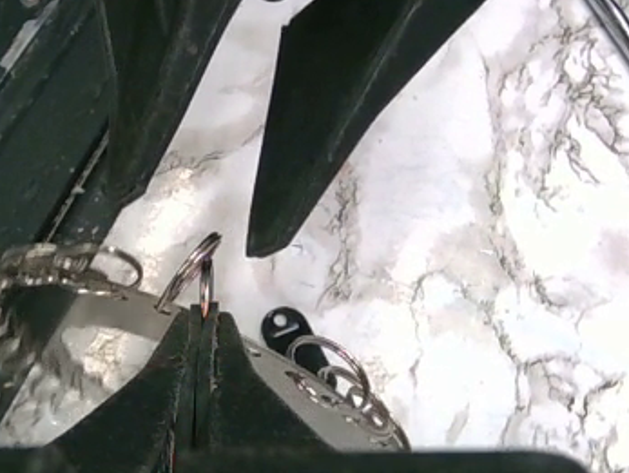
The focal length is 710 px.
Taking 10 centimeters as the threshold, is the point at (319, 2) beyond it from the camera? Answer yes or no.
yes

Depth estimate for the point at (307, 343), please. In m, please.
around 0.320 meters

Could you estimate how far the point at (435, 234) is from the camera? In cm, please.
around 36.3 centimeters

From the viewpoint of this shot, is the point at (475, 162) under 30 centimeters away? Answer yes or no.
no

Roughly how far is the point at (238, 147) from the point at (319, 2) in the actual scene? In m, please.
around 0.185 meters

